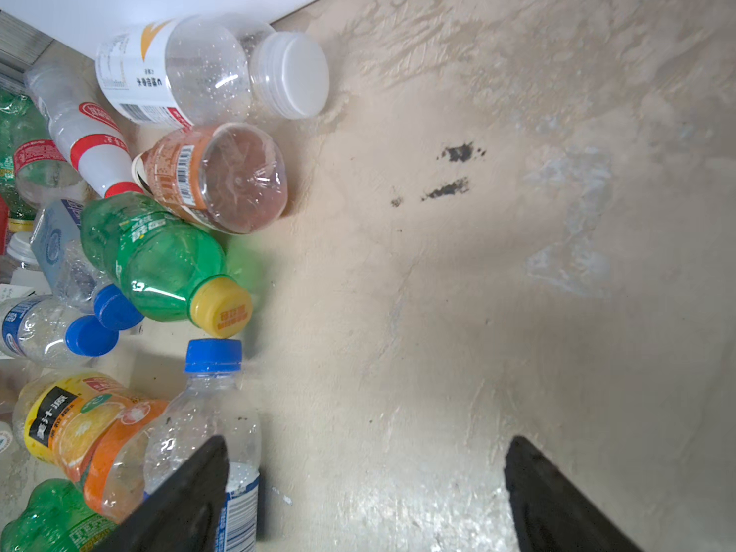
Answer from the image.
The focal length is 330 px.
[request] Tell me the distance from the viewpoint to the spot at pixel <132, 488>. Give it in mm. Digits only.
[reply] 181
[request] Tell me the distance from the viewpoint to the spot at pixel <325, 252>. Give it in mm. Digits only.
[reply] 201
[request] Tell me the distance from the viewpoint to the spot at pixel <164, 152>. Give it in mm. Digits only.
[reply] 192
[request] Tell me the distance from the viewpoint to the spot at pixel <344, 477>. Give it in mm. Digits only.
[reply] 175
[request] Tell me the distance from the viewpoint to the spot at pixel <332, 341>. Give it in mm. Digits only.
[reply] 190
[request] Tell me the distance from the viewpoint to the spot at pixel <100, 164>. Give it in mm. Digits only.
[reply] 300
